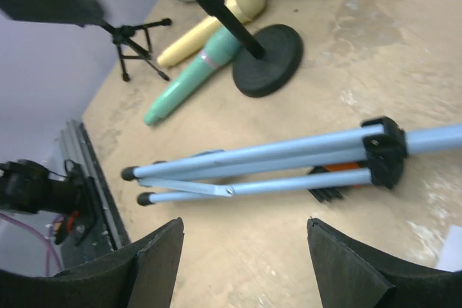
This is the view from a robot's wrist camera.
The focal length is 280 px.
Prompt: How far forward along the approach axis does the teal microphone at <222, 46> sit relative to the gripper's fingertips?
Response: roughly 333 millimetres

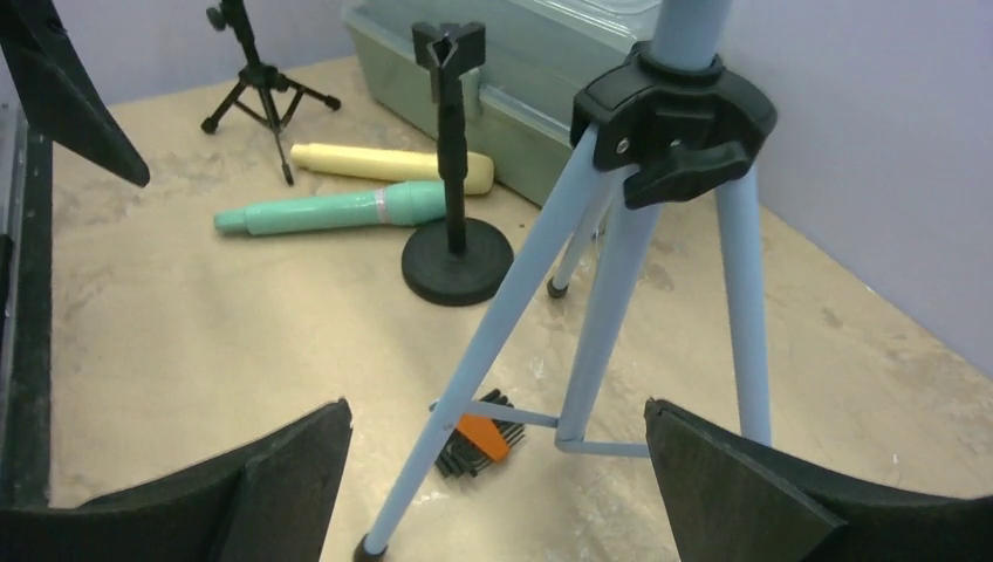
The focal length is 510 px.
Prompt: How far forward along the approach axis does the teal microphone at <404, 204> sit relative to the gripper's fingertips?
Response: roughly 352 millimetres

